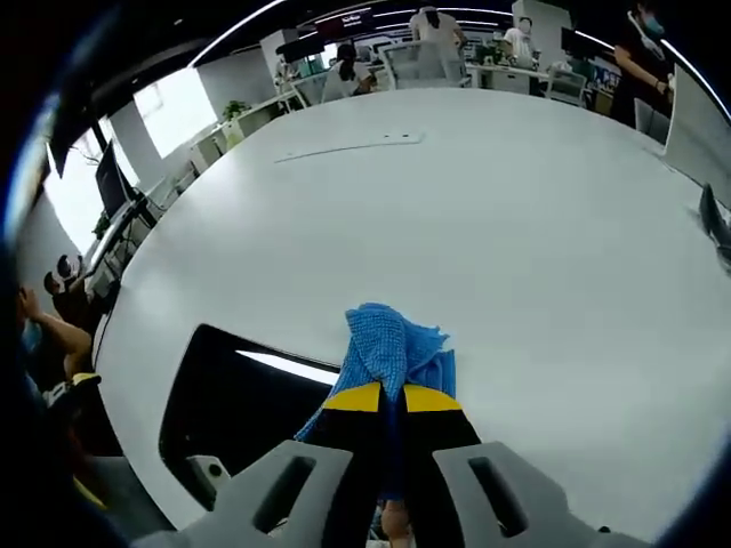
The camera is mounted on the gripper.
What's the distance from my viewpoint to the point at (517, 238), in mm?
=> 182
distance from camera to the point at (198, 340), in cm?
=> 18.0
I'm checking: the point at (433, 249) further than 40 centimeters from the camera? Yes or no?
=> No.
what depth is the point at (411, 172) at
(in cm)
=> 27.7
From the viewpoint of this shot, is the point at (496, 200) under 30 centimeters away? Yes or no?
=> Yes.
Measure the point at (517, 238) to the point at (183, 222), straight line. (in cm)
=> 59.7
